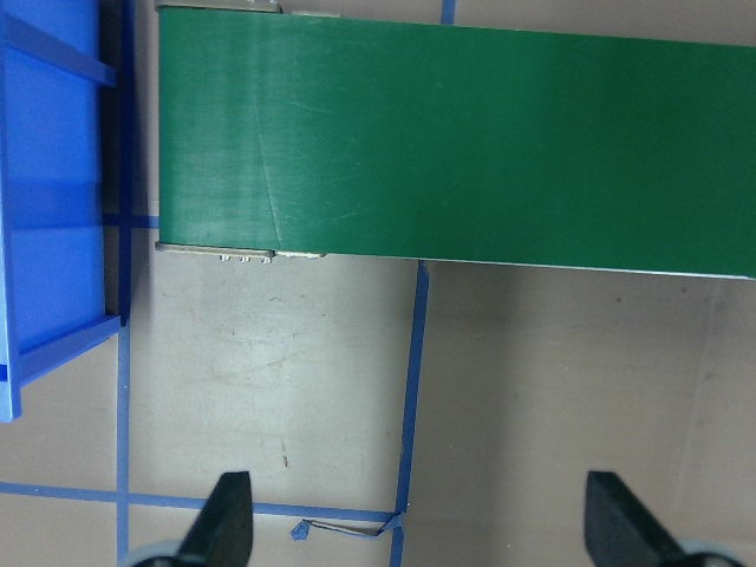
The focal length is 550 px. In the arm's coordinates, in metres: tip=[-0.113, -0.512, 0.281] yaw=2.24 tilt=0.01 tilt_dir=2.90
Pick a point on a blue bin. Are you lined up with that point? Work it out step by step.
Blue bin: at (53, 319)
Where the gripper would land: (395, 318)
Offset right in the image: about -0.231 m
Offset up in the image: about 0.017 m
Image right, in the arm's axes = (cos(yaw), sin(yaw)) = (cos(2.24), sin(2.24)) = (-0.620, 0.784)
Image up, in the arm's axes = (-sin(yaw), cos(yaw)) = (-0.784, -0.620)
Move = offset right * image right + offset up * image up = -0.231 * (-0.620, 0.784) + 0.017 * (-0.784, -0.620) = (0.130, -0.192) m
Goal = tip + move = (-0.113, -0.512) + (0.130, -0.192) = (0.017, -0.704) m
Length of the move = sqrt(0.130^2 + (-0.192)^2) = 0.232 m
Lined up (within 0.02 m)? 0.232 >= 0.02, so no
